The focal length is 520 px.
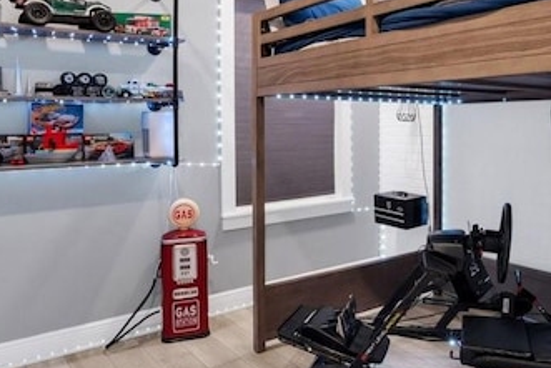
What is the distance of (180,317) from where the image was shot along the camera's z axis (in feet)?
9.81

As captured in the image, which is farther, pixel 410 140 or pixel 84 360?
pixel 410 140

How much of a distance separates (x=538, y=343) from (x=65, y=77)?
251 centimetres

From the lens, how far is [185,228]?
3039 mm

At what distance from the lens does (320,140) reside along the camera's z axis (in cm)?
389

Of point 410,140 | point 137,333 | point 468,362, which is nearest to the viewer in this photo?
point 468,362

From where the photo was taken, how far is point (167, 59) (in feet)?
10.1

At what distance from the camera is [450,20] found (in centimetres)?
156

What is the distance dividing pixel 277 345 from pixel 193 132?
1.30 metres

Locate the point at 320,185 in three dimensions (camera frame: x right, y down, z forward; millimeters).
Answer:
(346, 8, 3886)

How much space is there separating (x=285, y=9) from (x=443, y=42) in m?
1.03

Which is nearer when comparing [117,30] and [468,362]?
[468,362]

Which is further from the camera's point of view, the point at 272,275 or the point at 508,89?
the point at 272,275

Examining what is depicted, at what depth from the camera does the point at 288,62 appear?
7.95 ft

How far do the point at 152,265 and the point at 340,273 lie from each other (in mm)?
1058

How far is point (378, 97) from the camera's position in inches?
116

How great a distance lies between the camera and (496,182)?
310 cm

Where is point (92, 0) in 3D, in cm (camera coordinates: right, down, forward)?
(-93, -97, 286)

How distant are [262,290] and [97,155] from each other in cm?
108

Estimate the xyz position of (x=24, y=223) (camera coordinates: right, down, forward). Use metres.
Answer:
(-1.18, 0.18, 2.84)

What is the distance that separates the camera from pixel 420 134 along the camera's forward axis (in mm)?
3675

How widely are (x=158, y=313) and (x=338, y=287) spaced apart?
1016mm

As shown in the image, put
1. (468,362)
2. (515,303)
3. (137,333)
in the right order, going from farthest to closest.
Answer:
1. (137,333)
2. (515,303)
3. (468,362)
